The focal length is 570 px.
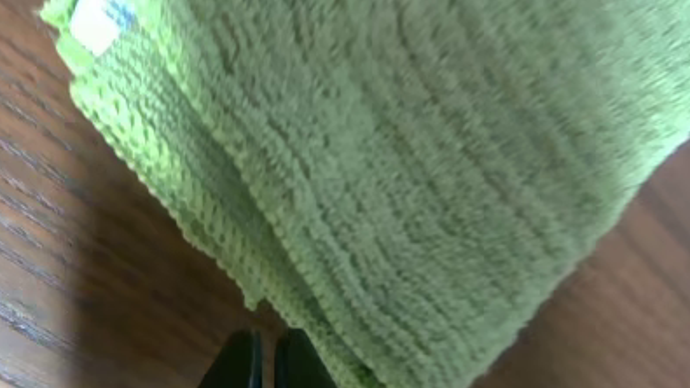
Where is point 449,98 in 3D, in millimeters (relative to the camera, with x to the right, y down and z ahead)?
(19, -18, 107)

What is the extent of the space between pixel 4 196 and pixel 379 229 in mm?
79

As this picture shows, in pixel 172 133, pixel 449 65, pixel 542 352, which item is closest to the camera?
pixel 172 133

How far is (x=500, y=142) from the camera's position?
11.1cm

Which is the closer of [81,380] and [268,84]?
[268,84]

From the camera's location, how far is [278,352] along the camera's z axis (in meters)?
0.085

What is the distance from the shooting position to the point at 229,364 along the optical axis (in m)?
0.078

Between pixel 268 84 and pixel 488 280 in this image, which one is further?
pixel 488 280

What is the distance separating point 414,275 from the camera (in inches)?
4.11

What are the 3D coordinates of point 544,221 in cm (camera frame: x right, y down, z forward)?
(3.8, 0.5, 11.6)

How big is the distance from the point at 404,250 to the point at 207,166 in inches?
1.51

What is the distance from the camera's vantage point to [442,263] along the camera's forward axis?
0.107 meters

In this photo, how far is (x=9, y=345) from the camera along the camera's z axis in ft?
0.371

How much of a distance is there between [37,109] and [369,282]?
0.079 m

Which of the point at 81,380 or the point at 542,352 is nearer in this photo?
the point at 81,380

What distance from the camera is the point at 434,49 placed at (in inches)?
4.13

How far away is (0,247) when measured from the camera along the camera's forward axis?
0.366 feet

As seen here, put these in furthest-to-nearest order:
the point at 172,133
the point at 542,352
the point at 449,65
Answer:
the point at 542,352 → the point at 449,65 → the point at 172,133

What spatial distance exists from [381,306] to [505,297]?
0.026 metres

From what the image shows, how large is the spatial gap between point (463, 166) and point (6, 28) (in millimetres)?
98

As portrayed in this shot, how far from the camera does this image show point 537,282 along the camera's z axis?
11.5 cm

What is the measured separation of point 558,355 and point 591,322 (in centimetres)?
1.5

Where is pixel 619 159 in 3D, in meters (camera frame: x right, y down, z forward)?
(0.055, -0.007, 0.123)
